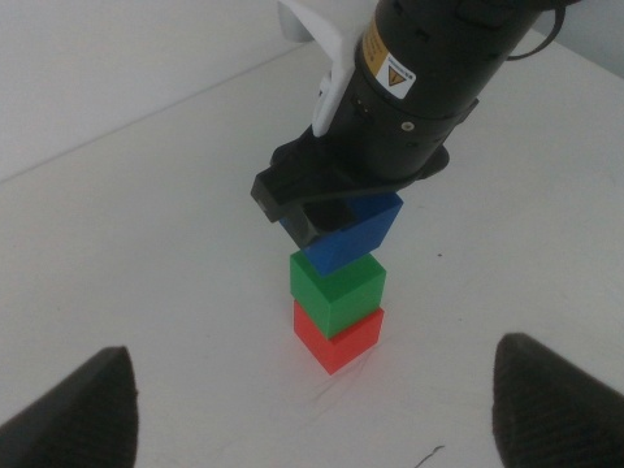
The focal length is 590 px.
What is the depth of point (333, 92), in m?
0.282
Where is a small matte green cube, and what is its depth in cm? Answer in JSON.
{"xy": [339, 297], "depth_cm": 39.6}
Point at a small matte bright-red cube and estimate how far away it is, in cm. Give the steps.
Pixel: (339, 350)
Edge pixels: (297, 335), (375, 343)
Size in the image = √((375 - 297)² + (343 - 335)²) = 78 px
True size ≈ 6.4 cm
Depth = focal length · true size / size in the image = 590 · 6.4 / 78 = 48.4 cm
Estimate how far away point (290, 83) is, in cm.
71.6
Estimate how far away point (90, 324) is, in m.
0.517
